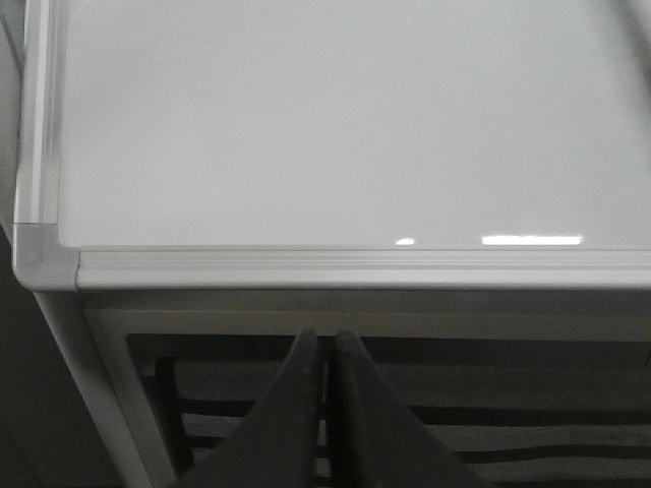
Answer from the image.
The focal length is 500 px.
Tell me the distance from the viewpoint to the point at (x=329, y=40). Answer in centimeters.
22.6 cm

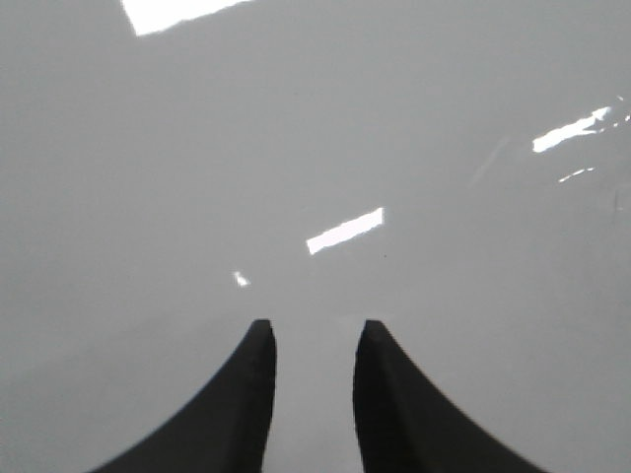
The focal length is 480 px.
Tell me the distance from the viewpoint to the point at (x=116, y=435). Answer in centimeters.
17.8 cm

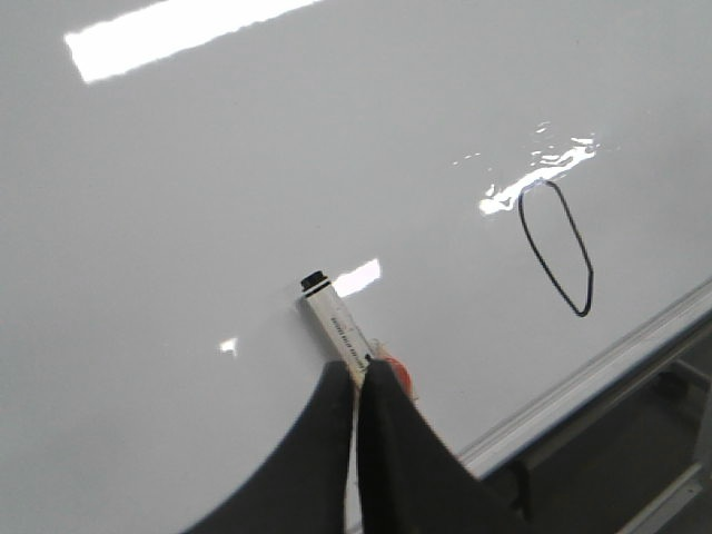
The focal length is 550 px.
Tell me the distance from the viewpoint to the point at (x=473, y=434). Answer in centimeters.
30.9 cm

